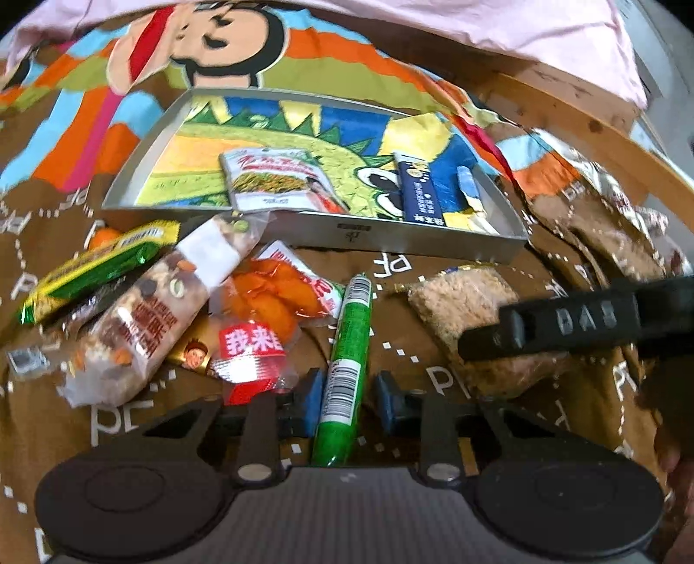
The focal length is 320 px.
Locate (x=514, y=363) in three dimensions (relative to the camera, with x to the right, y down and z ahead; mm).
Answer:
(90, 34, 157)

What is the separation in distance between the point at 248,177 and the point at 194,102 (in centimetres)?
22.1

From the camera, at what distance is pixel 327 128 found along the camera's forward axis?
1.209 ft

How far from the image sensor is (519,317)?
0.321 ft

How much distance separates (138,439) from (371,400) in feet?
0.36

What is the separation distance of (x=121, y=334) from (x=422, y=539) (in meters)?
0.12

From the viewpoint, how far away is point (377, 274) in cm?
23.3

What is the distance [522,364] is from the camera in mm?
157

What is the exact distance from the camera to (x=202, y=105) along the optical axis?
32.4cm

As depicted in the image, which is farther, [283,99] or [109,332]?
[283,99]

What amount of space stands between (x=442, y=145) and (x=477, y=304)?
285 mm

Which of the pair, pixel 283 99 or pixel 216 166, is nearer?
pixel 216 166

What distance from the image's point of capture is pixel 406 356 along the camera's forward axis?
7.28 inches

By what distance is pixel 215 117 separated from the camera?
0.33m

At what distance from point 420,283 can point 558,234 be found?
21.1cm

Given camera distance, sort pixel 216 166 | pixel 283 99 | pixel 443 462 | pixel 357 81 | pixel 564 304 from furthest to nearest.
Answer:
pixel 357 81 → pixel 283 99 → pixel 216 166 → pixel 564 304 → pixel 443 462

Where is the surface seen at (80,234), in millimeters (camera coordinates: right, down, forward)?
(-196, -49, 169)

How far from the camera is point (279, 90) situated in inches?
13.53

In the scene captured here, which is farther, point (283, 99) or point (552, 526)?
point (283, 99)

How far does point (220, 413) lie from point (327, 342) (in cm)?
9.3

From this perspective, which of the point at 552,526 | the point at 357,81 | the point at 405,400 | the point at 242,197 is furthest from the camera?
the point at 357,81

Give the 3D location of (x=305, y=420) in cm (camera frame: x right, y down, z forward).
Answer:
(-1.4, 3.8, 9.8)

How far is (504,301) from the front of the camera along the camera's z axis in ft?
0.65
